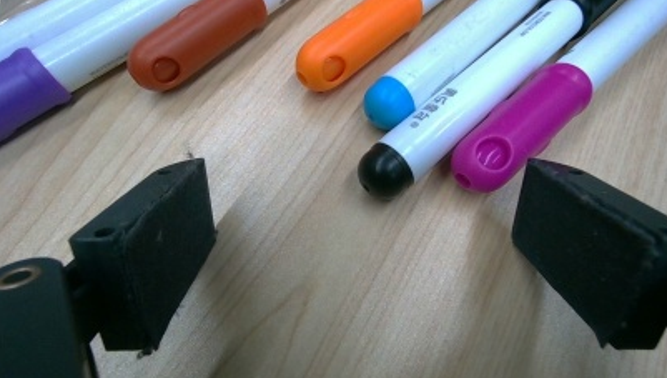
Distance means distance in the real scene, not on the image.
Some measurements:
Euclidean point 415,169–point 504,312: 1.7 in
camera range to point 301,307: 3.6 in
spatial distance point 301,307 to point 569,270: 2.4 in
